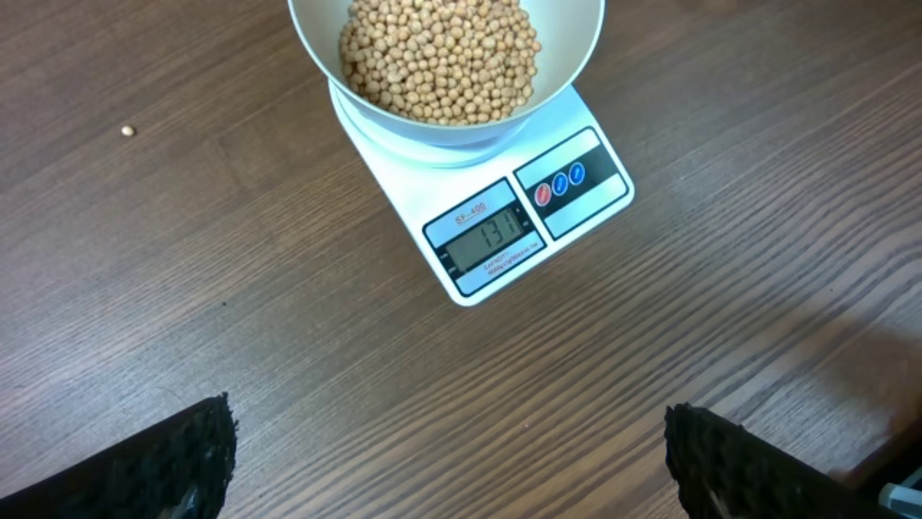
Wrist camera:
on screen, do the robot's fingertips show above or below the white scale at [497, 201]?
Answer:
below
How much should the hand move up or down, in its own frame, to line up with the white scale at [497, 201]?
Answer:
down 0.030 metres
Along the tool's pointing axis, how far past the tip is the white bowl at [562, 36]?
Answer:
0.240 metres
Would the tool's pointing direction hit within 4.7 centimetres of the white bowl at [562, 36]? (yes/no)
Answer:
no
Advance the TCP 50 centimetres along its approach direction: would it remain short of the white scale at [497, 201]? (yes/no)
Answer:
no
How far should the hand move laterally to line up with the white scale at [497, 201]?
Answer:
right 0.024 metres
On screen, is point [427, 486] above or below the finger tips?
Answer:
below
